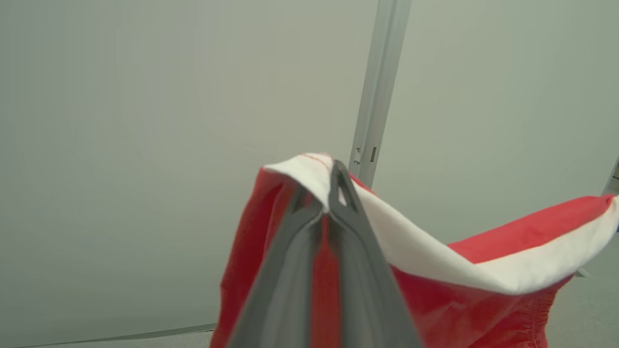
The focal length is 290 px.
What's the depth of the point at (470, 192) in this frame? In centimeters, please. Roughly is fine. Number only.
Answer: 72
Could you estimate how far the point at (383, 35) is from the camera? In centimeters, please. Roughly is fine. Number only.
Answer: 49
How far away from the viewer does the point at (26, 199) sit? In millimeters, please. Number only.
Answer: 423
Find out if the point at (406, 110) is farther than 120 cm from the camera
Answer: no
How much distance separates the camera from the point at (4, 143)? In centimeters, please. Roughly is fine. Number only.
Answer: 39
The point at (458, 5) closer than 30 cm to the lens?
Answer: no
